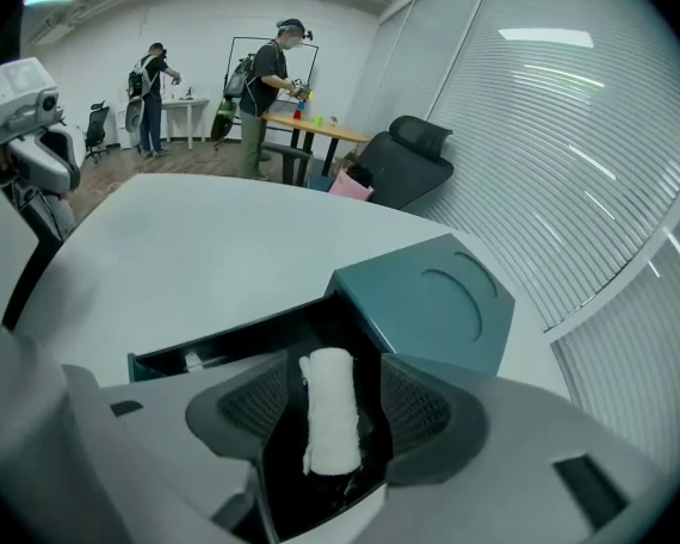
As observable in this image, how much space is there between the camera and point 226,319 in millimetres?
155

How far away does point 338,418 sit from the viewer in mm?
103

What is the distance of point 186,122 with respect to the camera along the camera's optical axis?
5.857ft

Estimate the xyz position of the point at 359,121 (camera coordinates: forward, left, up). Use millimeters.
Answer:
(1760, -253, 1797)

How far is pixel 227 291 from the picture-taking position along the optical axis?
0.566 feet

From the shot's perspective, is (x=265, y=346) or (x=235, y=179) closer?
(x=265, y=346)

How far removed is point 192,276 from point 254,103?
1.661m

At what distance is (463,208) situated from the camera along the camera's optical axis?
64.2cm

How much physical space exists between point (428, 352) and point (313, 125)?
1656 millimetres

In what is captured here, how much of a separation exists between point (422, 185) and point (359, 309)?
0.774 m

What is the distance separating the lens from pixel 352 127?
78.35 inches

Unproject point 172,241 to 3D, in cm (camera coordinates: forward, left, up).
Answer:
(18.3, 22.2, 3.9)

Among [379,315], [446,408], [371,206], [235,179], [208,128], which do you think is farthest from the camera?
[208,128]

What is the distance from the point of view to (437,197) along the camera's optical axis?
0.778m

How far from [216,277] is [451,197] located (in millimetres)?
888

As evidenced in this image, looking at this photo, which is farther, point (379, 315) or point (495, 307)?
point (495, 307)

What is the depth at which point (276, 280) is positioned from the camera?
0.201 metres

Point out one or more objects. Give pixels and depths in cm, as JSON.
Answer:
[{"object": "drawer", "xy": [222, 345], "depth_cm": 11.4}, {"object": "small white roll", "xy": [332, 410], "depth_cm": 10.4}]
